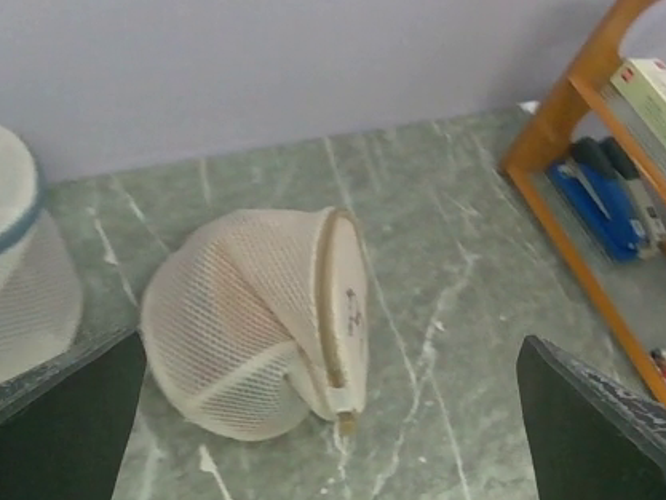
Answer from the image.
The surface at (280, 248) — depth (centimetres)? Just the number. 48.4
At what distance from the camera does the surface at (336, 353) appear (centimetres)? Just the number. 46.6
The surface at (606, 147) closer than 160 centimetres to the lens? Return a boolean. true
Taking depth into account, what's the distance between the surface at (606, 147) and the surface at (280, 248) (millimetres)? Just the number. 509
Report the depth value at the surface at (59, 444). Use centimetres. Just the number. 11.0
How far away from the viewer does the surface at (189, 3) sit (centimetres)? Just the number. 55.3
